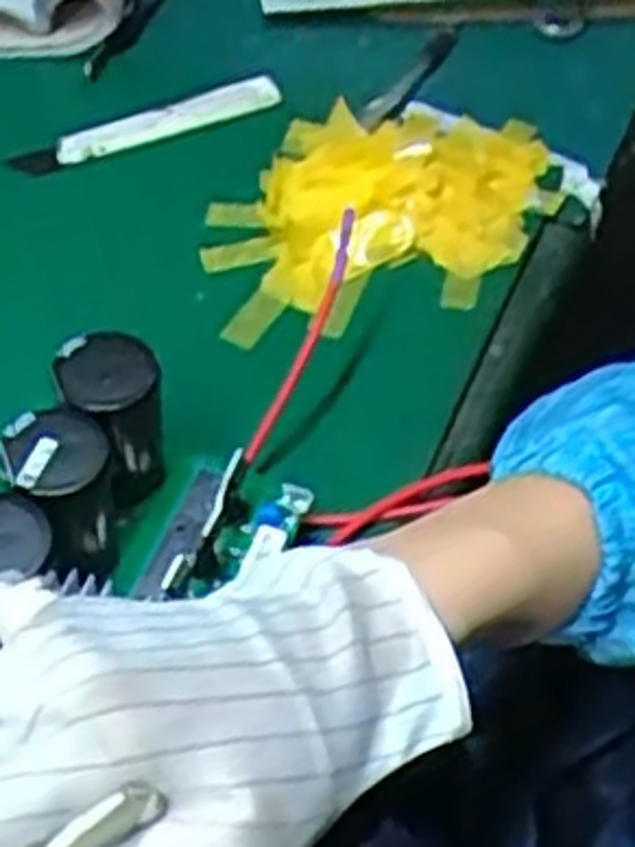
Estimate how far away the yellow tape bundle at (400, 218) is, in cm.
56.5
